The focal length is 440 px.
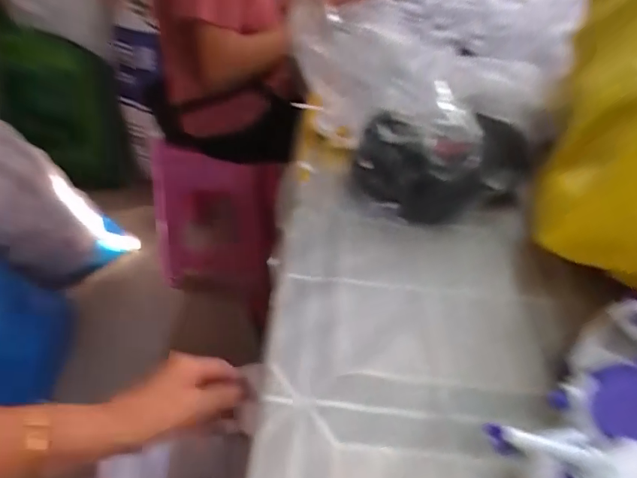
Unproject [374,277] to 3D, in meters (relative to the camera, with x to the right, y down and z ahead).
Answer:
(0.056, 0.039, 0.440)

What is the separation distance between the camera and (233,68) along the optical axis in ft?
2.722

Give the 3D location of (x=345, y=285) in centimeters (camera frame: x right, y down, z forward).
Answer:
(2.6, 4.6, 42.8)

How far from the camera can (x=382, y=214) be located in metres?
0.500

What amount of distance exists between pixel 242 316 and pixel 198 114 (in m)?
0.585

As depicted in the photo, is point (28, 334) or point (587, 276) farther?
point (28, 334)

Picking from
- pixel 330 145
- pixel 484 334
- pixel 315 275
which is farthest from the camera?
pixel 330 145

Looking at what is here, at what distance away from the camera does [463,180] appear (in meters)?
0.459

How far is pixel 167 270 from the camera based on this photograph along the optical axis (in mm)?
1306

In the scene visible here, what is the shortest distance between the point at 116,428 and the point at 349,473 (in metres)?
0.193

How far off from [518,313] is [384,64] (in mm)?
318

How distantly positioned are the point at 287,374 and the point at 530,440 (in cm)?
18.1

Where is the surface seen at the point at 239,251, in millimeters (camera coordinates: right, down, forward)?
(-216, 34, 1200)

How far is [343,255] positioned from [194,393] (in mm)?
195

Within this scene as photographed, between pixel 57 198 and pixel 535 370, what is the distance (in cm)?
110.6

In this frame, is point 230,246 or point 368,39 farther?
point 230,246

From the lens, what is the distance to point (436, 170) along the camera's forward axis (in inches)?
17.93

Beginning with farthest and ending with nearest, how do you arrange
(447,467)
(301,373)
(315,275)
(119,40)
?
(119,40), (315,275), (301,373), (447,467)

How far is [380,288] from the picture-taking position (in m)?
0.427

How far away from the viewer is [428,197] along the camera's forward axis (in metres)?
0.474

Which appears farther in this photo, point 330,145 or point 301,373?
point 330,145

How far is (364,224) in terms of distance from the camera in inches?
19.41

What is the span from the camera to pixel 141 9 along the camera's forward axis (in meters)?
0.870
